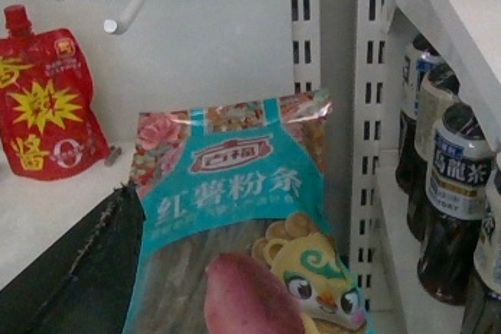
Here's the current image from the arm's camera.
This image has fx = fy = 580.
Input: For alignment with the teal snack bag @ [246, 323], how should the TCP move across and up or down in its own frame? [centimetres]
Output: Left by 5.8 cm / down by 24.7 cm
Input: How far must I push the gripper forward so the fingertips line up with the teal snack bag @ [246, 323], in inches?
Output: 6.4 in
